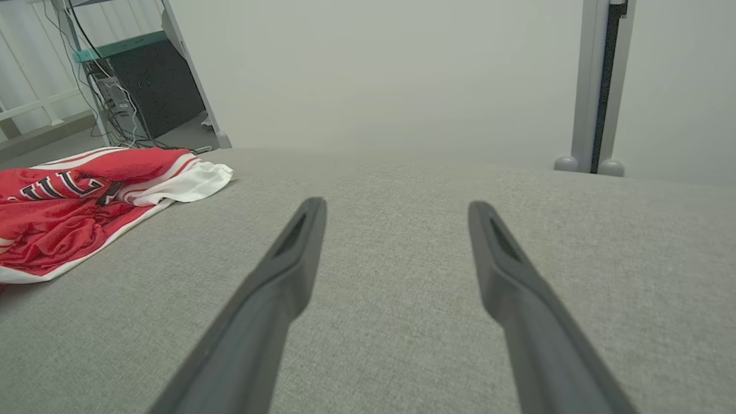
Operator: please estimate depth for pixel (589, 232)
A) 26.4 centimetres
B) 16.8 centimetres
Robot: A) 26.4 centimetres
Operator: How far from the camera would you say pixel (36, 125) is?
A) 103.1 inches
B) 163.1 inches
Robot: A) 103.1 inches
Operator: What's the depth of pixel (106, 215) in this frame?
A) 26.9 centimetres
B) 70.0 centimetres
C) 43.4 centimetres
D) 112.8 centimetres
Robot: C) 43.4 centimetres
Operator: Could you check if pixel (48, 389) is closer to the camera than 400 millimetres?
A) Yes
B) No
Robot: A) Yes
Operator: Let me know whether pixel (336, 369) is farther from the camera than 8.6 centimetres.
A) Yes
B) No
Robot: A) Yes
